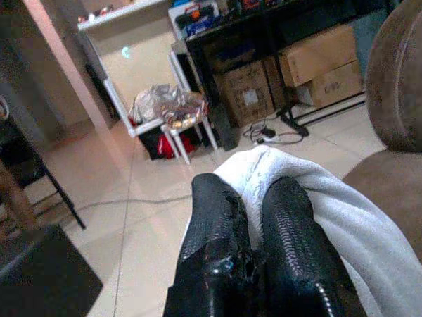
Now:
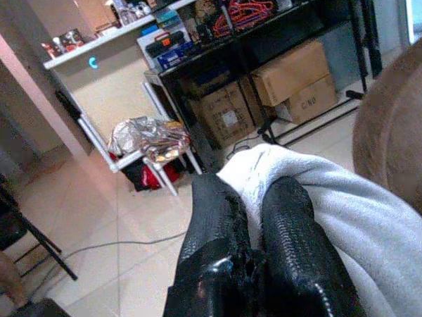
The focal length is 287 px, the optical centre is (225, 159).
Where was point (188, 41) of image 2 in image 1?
[217, 15]
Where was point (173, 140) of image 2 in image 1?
[192, 108]
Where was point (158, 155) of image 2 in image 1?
[176, 120]
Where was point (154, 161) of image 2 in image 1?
[171, 127]
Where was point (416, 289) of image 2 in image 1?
moved
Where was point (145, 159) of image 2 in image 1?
[163, 126]
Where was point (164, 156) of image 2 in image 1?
[182, 122]
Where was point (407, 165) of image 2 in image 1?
[421, 85]
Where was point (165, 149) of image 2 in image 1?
[183, 116]
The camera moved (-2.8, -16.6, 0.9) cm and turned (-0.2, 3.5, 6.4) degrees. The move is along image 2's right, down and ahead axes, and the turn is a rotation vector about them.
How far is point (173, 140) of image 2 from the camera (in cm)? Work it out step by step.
In image 1: (192, 108)
Lens distortion: small
Corrected for the turn = (192, 108) rotated by (0.2, -3.5, -6.4) degrees = (168, 111)
Disparity in y = 111 - 140 = -29 px
Pixels from centre = 111 - 159 = -48 px
Depth = (focal length · move down - pixels from centre · move ahead) / disparity = (287 · (-16.6) - (-48) · 0.9) / (-29) = (-4764.2 - (-43.2)) / (-29) = -4721 / (-29) = 162.8 cm
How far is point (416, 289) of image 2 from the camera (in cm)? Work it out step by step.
In image 1: it moved, so can't triangulate
Depth ≈ 8.3 cm
